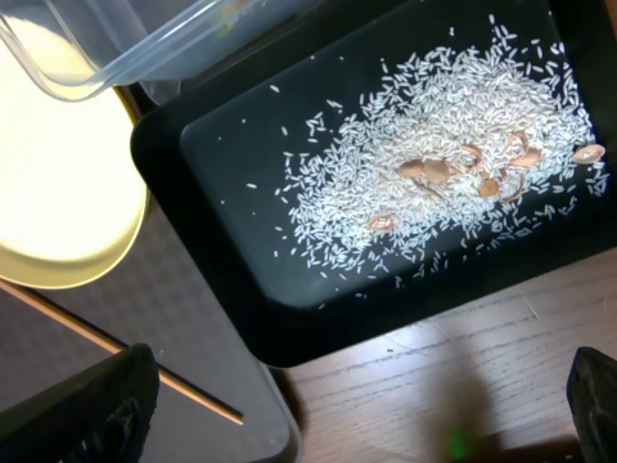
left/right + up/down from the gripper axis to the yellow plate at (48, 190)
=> 23.0 centimeters left, then 3.0 centimeters down.
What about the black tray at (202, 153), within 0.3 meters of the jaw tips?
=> Yes
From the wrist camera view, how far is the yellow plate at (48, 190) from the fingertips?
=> Approximately 31.7 centimeters.
